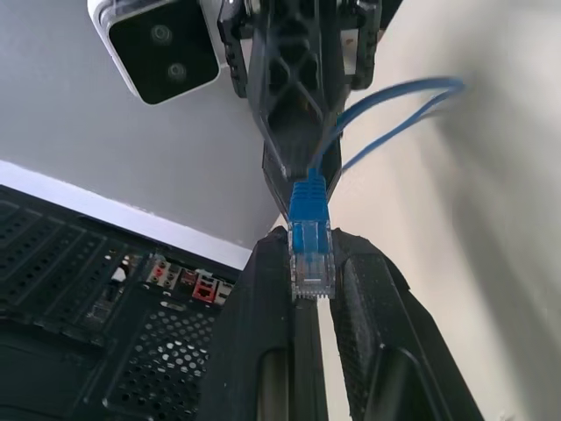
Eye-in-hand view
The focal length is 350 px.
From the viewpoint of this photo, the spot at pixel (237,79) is 0.138 m away.
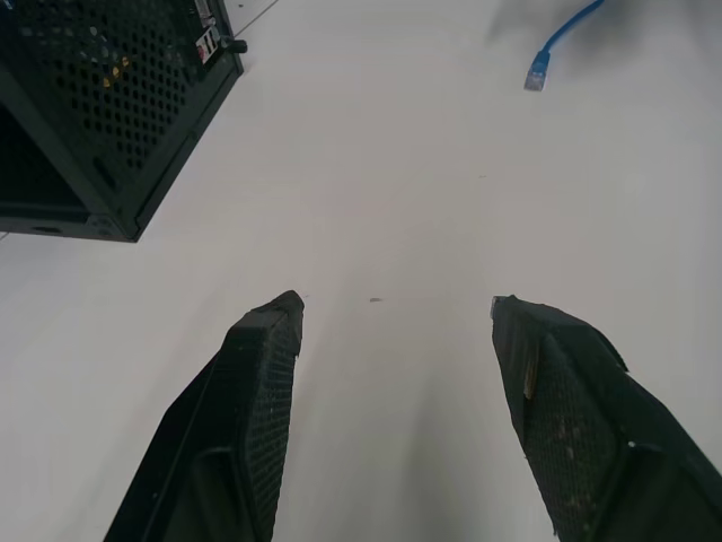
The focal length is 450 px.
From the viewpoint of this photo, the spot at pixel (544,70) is 0.295 m away.
